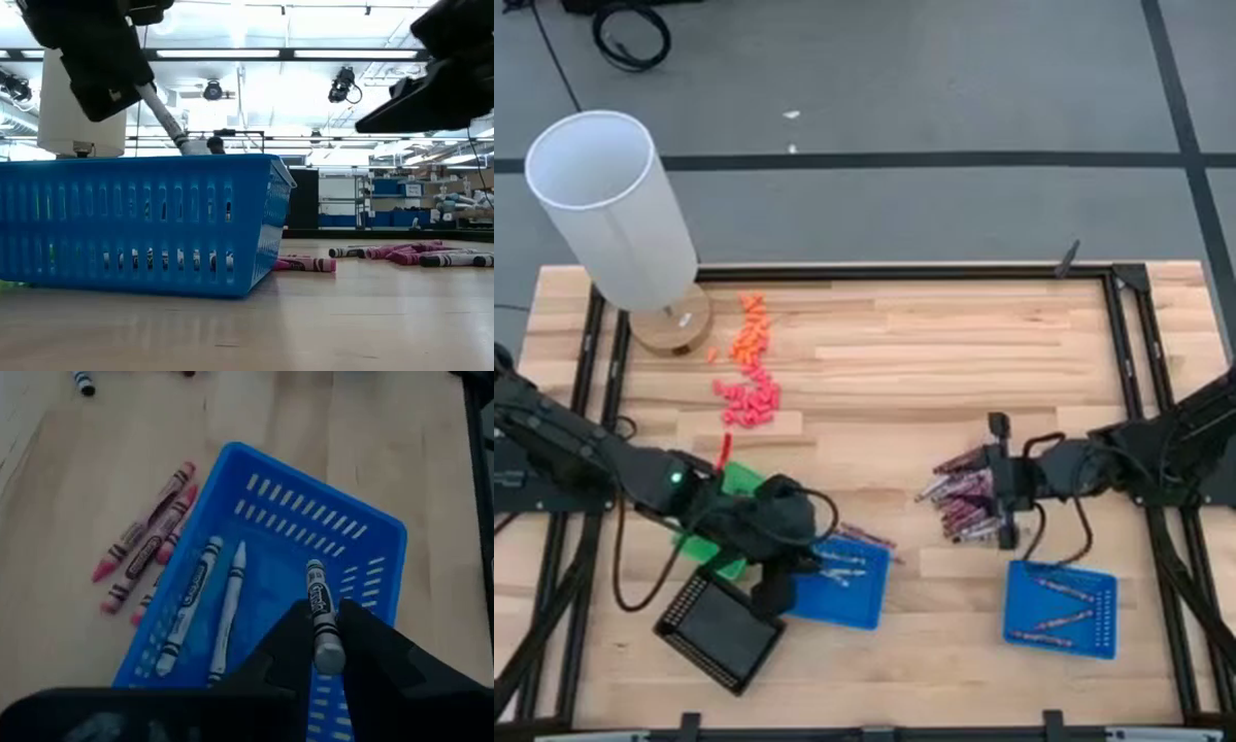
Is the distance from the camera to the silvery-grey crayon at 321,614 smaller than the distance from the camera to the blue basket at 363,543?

yes

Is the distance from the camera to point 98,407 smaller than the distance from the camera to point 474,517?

yes

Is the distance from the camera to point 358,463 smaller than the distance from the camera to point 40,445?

no

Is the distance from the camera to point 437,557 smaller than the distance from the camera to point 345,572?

no

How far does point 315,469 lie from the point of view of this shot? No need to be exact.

approximately 27 cm

